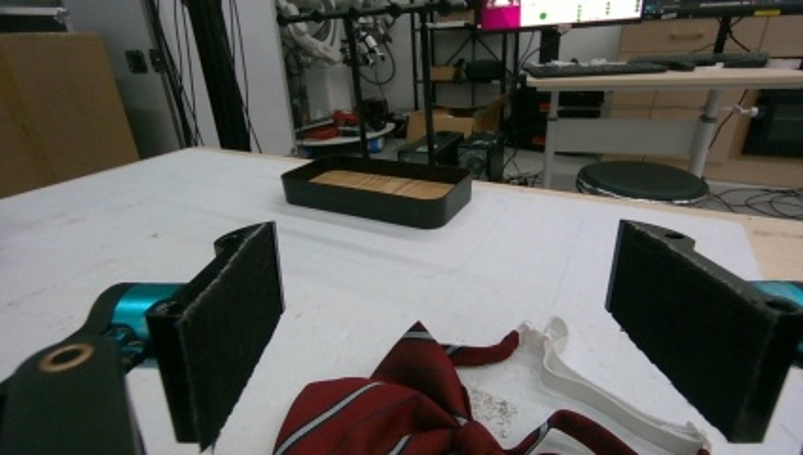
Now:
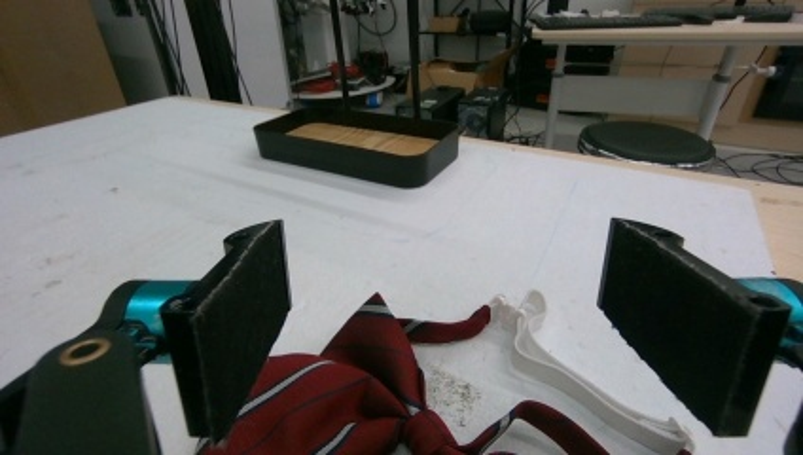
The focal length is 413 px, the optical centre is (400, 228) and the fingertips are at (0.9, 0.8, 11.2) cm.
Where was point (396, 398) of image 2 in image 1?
[445, 411]
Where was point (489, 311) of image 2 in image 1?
[517, 336]
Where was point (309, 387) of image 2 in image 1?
[365, 406]
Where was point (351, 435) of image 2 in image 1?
[408, 445]
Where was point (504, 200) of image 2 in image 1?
[519, 237]
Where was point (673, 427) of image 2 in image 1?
[691, 430]
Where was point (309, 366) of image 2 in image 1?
[363, 388]
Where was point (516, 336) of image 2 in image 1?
[544, 357]
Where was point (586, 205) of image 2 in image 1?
[593, 241]
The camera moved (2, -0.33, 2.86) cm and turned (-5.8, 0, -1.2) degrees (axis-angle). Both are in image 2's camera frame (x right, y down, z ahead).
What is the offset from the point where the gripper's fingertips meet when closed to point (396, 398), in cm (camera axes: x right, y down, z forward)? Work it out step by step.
Match in image 1: (445, 411)
Lens distortion: small
With the camera's turn undone = (445, 411) rotated by (5.8, 0, 1.2) degrees = (440, 364)
Disparity in x = 440 − 396 = 44 px
Pixels from centre = 440 − 400 = 40 px
Depth = (focal length × move right − pixels from centre × move ahead) / disparity = (413 × 2 − 40 × 2.86) / 44 = (826 − 114.4) / 44 = 711.6 / 44 = 16.2 cm
Right of the camera = (x − centre x) × depth / focal length = (396 − 400) × 16.2 / 413 = -0.2 cm
Down from the camera = (y − centre y) × depth / focal length = (398 − 228) × 16.2 / 413 = 6.7 cm
From the fingertips = (right, down, depth) − fingertips = (-0.2, 6.7, 16.2) − (0.9, 0.8, 11.2) = (-1.1, 5.9, 5.0) cm
Would closing now pinch that exact spot? no
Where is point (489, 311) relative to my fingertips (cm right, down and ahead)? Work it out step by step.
Match in image 1: (517, 336)
Lens distortion: small
With the camera's turn undone = (517, 336) rotated by (5.8, 0, 1.2) degrees = (513, 295)
Disparity in x = 513 − 489 = 24 px
Pixels from centre = 513 − 400 = 113 px
Depth = (focal length × move right − pixels from centre × move ahead) / disparity = (413 × 2 − 113 × 2.86) / 24 = (826 − 323.18) / 24 = 502.82 / 24 = 21.0 cm
Right of the camera = (x − centre x) × depth / focal length = (489 − 400) × 21.0 / 413 = 4.5 cm
Down from the camera = (y − centre y) × depth / focal length = (311 − 228) × 21.0 / 413 = 4.2 cm
From the fingertips = (right, down, depth) − fingertips = (4.5, 4.2, 21.0) − (0.9, 0.8, 11.2) = (3.6, 3.4, 9.8) cm
Would closing now pinch that exact spot? no
